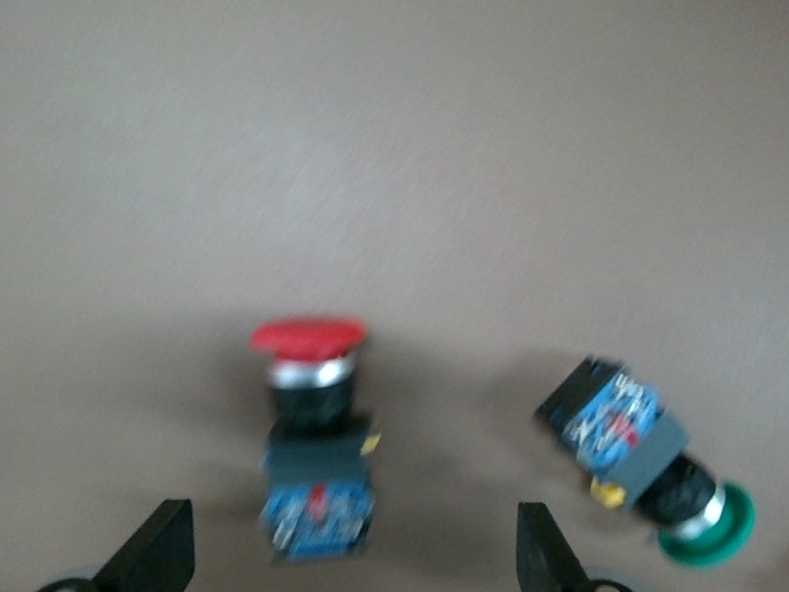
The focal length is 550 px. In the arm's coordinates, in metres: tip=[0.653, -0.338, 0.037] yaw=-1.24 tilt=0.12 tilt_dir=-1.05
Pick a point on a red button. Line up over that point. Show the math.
Red button: pixel (310, 434)
Where the gripper would land: (353, 490)
Offset right in the picture ≈ -0.014 m
Offset up in the picture ≈ 0.018 m
Picture right, in the arm's axes = (cos(yaw), sin(yaw)) = (cos(-1.24), sin(-1.24)) = (0.325, -0.946)
Picture up, in the arm's axes = (-sin(yaw), cos(yaw)) = (0.946, 0.325)
Move = offset right × picture right + offset up × picture up = -0.014 × (0.325, -0.946) + 0.018 × (0.946, 0.325) = (0.012, 0.019) m
New position = tip + move = (0.653, -0.338) + (0.012, 0.019) = (0.665, -0.319) m
Length of the move = √(0.012² + 0.019²) = 0.022 m
Lined up already (within 0.02 m)? 0.022 ≥ 0.02, so no
